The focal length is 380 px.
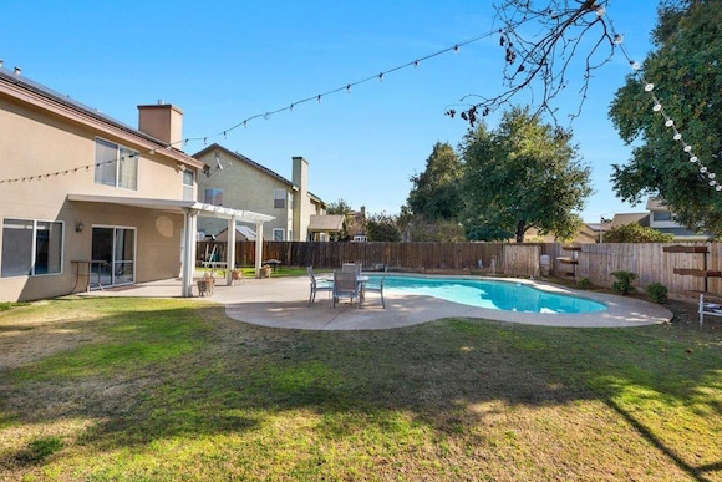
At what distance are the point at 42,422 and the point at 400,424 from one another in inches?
133

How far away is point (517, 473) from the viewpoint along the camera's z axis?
2926mm

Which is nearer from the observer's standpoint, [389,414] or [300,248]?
[389,414]

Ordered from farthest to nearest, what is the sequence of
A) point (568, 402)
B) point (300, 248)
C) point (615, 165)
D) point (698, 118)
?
1. point (300, 248)
2. point (615, 165)
3. point (698, 118)
4. point (568, 402)

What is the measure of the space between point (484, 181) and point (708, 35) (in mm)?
14393

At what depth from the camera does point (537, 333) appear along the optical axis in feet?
23.8

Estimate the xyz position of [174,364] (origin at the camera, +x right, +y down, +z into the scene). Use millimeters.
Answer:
(-2564, 1697, 5321)

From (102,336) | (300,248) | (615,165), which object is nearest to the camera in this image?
(102,336)

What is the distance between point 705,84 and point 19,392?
15317mm

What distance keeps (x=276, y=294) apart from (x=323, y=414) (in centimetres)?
844

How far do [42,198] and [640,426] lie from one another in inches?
511

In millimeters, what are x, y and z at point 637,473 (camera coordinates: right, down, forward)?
(2121, 1781, 2954)

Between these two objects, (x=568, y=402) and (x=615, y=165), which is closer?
(x=568, y=402)

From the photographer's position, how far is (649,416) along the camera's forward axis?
3.89 m

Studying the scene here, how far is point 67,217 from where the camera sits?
10.8 m

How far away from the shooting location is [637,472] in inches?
117

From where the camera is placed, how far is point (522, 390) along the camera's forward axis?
14.9ft

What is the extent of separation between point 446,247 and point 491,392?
735 inches

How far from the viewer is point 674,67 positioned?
10811mm

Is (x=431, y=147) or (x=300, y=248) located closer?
(x=300, y=248)

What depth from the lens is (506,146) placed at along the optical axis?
2378 cm

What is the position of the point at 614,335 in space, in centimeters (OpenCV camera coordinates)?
(483, 180, 732)

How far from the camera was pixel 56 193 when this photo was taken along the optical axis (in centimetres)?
1039
